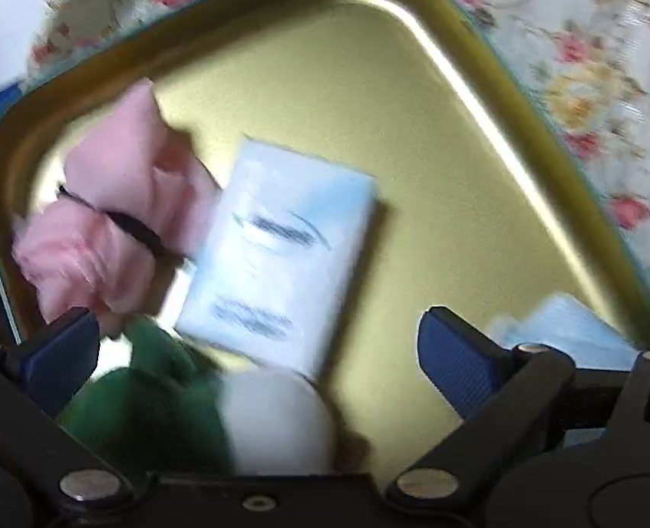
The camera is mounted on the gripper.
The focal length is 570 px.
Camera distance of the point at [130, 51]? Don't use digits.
two hundred five millimetres
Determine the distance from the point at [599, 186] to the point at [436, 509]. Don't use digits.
one hundred sixty millimetres
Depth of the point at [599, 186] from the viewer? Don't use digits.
one hundred eighty-eight millimetres
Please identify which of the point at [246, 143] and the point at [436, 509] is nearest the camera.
the point at [436, 509]
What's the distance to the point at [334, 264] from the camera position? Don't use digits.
one hundred eighty-three millimetres
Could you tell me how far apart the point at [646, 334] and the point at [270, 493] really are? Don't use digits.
one hundred seventy-three millimetres
